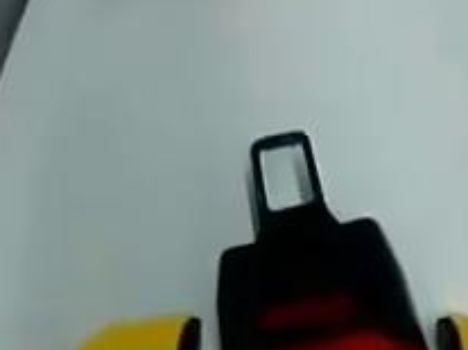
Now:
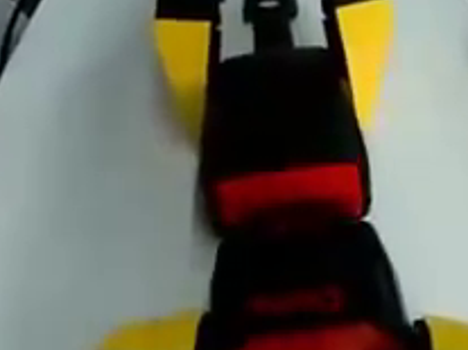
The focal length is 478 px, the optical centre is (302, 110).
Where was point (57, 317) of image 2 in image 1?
[111, 39]
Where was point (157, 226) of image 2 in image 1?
out of view
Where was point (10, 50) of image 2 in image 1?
out of view
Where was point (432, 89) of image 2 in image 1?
out of view
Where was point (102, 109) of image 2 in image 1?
out of view
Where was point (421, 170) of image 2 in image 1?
out of view
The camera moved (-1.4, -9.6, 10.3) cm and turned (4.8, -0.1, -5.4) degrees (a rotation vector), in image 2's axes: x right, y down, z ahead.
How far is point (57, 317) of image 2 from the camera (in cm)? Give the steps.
Same point in image 1: (111, 39)
Lens distortion: too large to triangulate
Depth by eye ≈ 13.3 cm
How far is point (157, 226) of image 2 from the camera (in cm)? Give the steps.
Same point in image 1: out of view, so can't triangulate
Depth by eye ≈ 15.9 cm
